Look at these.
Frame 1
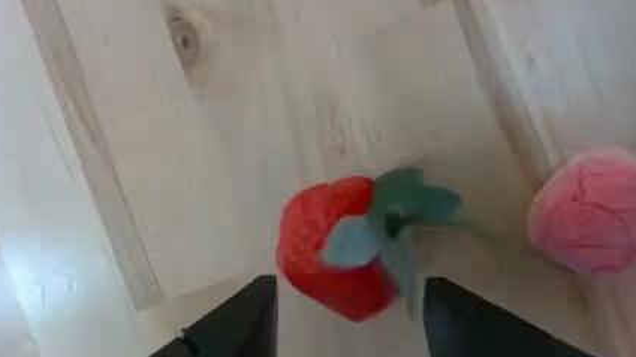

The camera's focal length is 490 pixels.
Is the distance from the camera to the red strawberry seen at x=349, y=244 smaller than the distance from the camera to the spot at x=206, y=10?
yes

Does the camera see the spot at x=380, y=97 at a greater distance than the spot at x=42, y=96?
no

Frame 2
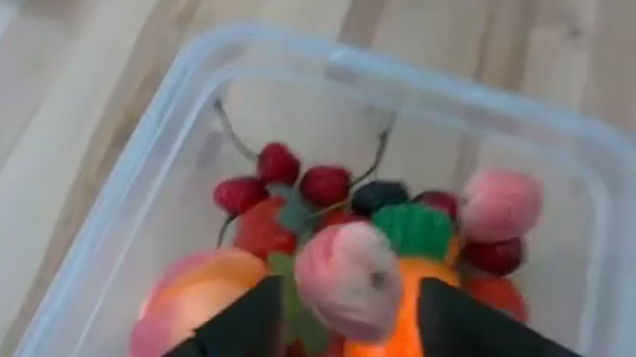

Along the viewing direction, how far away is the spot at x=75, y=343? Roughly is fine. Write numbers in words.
eight inches

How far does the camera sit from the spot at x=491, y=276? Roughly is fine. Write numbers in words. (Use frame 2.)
eight inches

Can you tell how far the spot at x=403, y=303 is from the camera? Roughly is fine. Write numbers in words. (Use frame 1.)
five inches

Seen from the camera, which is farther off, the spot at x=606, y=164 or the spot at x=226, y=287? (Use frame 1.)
the spot at x=226, y=287

